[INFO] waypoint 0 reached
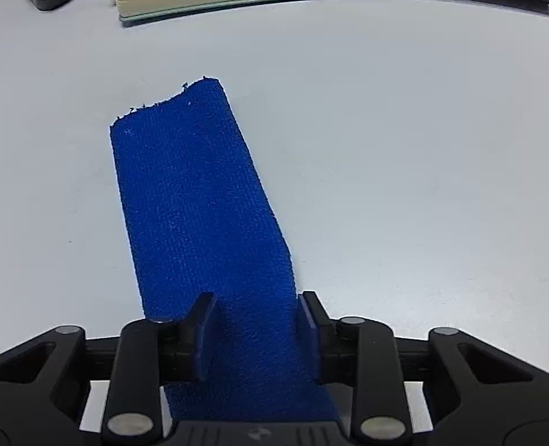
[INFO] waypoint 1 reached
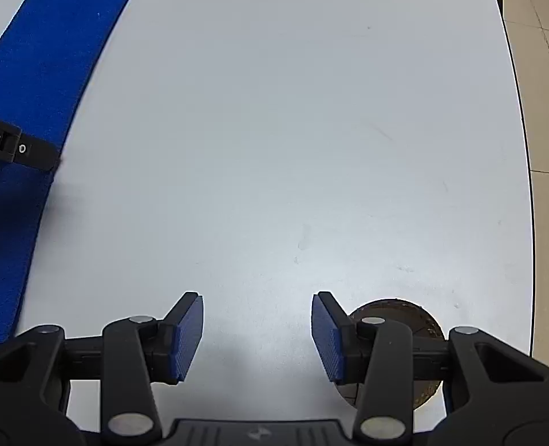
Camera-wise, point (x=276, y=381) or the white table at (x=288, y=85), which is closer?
point (x=276, y=381)
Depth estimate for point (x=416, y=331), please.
20.6 centimetres
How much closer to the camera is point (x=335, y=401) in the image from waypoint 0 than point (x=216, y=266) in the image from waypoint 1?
8.2 centimetres
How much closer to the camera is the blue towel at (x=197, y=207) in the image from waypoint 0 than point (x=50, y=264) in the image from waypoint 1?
5.9 centimetres
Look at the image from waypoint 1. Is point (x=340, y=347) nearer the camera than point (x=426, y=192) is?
yes
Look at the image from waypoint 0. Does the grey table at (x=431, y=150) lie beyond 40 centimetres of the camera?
no
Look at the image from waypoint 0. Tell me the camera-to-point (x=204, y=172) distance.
18.9 centimetres
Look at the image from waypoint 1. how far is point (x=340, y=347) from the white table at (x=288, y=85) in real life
20.8 centimetres
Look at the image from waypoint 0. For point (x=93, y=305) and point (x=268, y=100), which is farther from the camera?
point (x=268, y=100)
